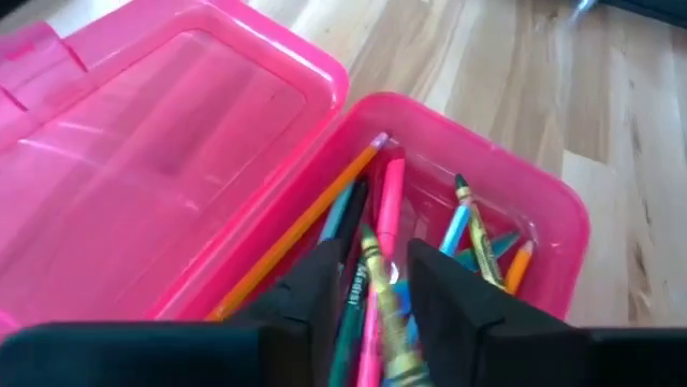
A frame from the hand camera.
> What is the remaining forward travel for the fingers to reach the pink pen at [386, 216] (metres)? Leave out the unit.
0.080
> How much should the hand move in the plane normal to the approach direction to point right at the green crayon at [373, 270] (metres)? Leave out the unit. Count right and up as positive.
[0.003, -0.039]
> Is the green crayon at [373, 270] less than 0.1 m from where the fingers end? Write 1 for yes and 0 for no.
1
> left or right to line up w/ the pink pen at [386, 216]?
right
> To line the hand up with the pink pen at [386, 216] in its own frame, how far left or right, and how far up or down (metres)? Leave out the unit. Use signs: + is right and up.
[0.012, -0.020]
